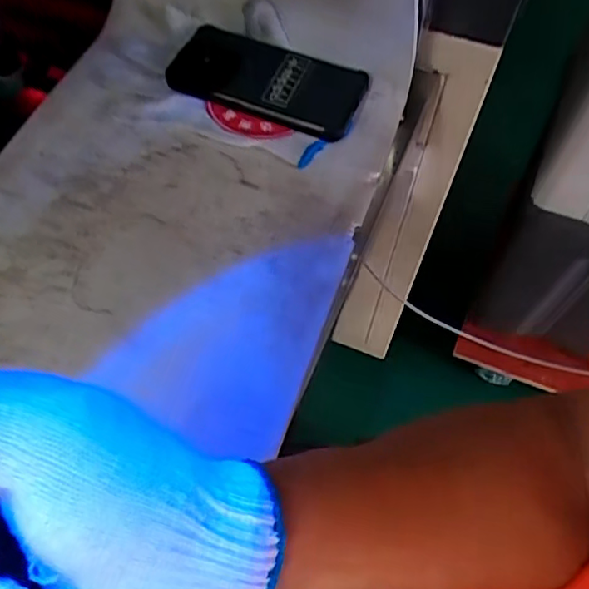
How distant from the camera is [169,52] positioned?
0.53 m

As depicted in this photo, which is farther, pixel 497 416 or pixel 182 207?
pixel 182 207

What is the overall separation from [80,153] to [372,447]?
1.126 ft

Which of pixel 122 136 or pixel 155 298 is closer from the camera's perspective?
pixel 155 298

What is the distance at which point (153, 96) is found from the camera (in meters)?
0.51

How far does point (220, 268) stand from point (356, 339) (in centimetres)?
68.9

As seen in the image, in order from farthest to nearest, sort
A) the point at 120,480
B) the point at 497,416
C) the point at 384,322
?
the point at 384,322, the point at 497,416, the point at 120,480

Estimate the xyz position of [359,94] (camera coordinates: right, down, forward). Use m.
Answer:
(0.056, -0.173, 0.506)

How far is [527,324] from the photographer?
1043 mm

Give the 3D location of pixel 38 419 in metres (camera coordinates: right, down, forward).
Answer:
(-0.075, 0.037, 0.172)

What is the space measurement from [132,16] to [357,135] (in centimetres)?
24.8

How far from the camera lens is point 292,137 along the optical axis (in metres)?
0.49

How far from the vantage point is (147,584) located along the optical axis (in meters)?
0.19

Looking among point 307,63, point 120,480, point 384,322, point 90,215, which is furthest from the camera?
point 384,322

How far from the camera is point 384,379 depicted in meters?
1.12

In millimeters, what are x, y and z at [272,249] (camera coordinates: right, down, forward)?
(-17, -34, 446)

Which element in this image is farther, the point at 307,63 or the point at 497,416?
the point at 307,63

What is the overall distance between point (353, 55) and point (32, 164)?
0.28 m

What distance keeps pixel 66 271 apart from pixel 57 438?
281 mm

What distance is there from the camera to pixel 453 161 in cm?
67.6

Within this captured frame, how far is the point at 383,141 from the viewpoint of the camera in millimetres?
506

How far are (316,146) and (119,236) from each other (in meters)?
0.18

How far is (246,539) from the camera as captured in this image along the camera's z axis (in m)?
0.20
